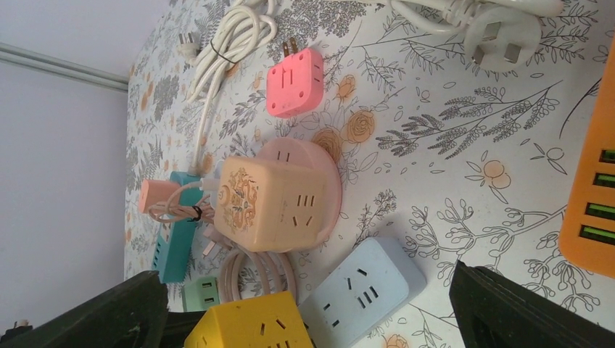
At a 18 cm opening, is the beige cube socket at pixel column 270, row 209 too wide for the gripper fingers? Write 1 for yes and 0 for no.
0

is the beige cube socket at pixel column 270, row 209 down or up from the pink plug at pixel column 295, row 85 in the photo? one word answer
down

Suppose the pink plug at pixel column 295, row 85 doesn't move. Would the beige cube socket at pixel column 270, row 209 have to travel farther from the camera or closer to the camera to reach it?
farther

